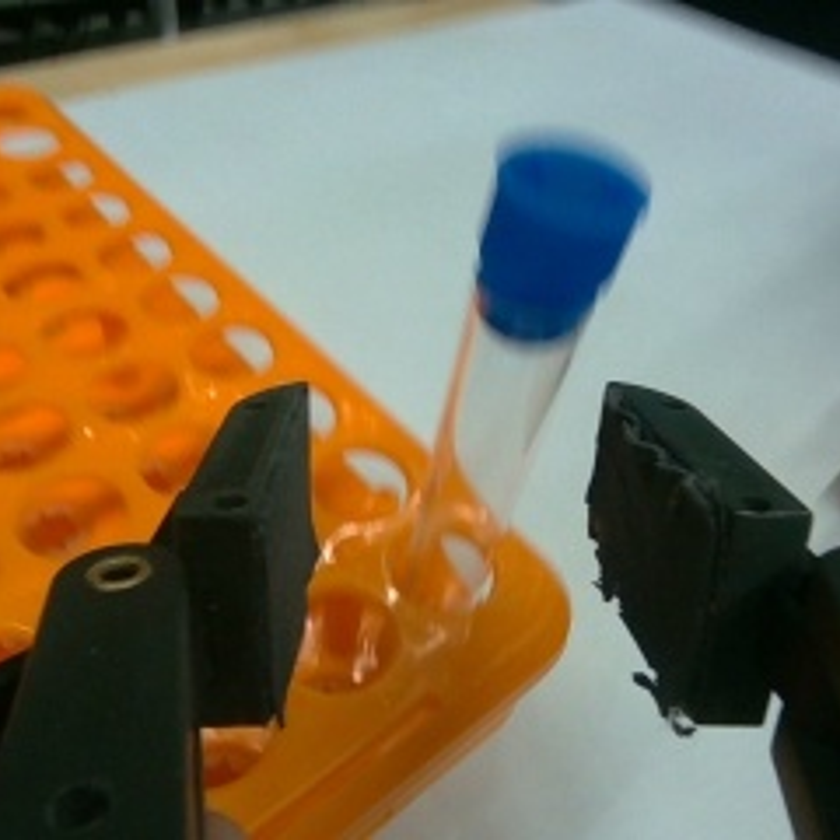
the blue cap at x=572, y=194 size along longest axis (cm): 2
